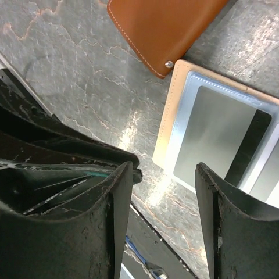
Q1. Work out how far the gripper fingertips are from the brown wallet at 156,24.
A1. 10.5 cm

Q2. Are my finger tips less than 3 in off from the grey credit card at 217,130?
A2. yes

